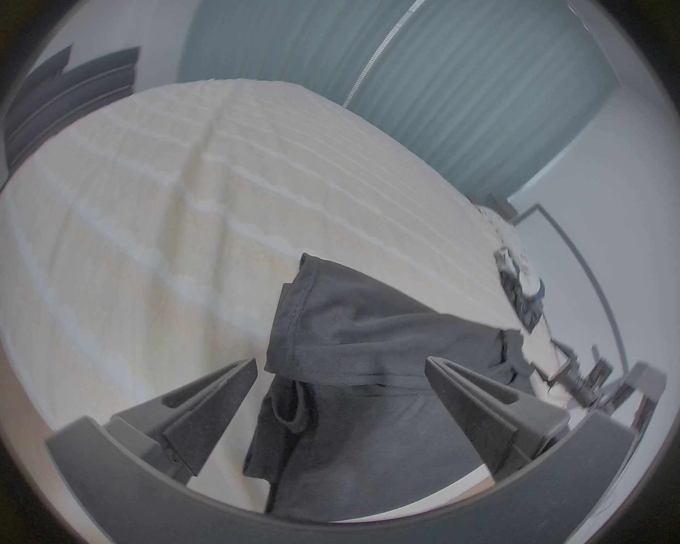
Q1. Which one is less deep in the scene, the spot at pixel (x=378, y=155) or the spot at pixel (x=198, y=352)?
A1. the spot at pixel (x=198, y=352)

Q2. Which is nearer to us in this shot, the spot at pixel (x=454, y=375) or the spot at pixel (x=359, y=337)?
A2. the spot at pixel (x=454, y=375)

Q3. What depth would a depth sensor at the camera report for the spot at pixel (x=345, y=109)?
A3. 847 mm

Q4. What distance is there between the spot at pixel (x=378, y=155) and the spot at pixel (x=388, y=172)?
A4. 116 mm

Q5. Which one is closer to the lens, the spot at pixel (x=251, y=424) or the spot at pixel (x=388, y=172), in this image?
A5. the spot at pixel (x=251, y=424)

